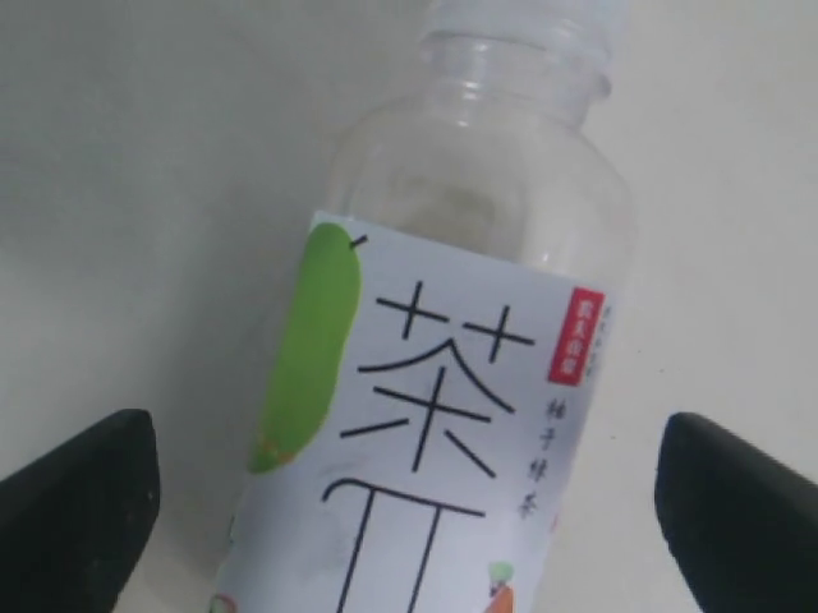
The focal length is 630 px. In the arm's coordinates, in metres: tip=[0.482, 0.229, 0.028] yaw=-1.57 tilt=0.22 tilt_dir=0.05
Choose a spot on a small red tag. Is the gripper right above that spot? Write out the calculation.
Small red tag: at (584, 333)
Spot straight below the gripper: (404, 450)
Gap right in the picture ~ 0.030 m
Gap up in the picture ~ 0.026 m
Picture right, in the arm's axes = (cos(yaw), sin(yaw)) = (cos(-1.57), sin(-1.57)) = (0.001, -1.000)
Picture up, in the arm's axes = (-sin(yaw), cos(yaw)) = (1.000, 0.001)
Move = gap right * picture right + gap up * picture up = 0.030 * (0.001, -1.000) + 0.026 * (1.000, 0.001) = (0.026, -0.030) m
New position = tip + move = (0.482, 0.229) + (0.026, -0.030) = (0.508, 0.199) m
Length of the move = sqrt(0.026**2 + (-0.030)**2) = 0.040 m
Lined up (within 0.02 m)? 0.040 >= 0.02, so no
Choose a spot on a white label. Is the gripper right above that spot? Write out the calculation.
White label: at (422, 510)
Spot straight below the gripper: (404, 450)
Gap right in the picture ~ 0.003 m
Gap up in the picture ~ -0.005 m
Picture right, in the arm's axes = (cos(yaw), sin(yaw)) = (cos(-1.57), sin(-1.57)) = (0.001, -1.000)
Picture up, in the arm's axes = (-sin(yaw), cos(yaw)) = (1.000, 0.001)
Move = gap right * picture right + gap up * picture up = 0.003 * (0.001, -1.000) + (-0.005) * (1.000, 0.001) = (-0.005, -0.003) m
New position = tip + move = (0.482, 0.229) + (-0.005, -0.003) = (0.477, 0.226) m
Length of the move = sqrt((-0.005)**2 + (-0.003)**2) = 0.006 m
Lined up (within 0.02 m)? 0.006 < 0.02, so yes
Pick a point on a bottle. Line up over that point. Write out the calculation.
Bottle: at (478, 217)
Spot straight below the gripper: (404, 450)
Gap right in the picture ~ 0.012 m
Gap up in the picture ~ 0.045 m
Picture right, in the arm's axes = (cos(yaw), sin(yaw)) = (cos(-1.57), sin(-1.57)) = (0.001, -1.000)
Picture up, in the arm's axes = (-sin(yaw), cos(yaw)) = (1.000, 0.001)
Move = gap right * picture right + gap up * picture up = 0.012 * (0.001, -1.000) + 0.045 * (1.000, 0.001) = (0.045, -0.012) m
New position = tip + move = (0.482, 0.229) + (0.045, -0.012) = (0.527, 0.217) m
Length of the move = sqrt(0.045**2 + (-0.012)**2) = 0.047 m
Already lined up (within 0.02 m)? 0.047 >= 0.02, so no
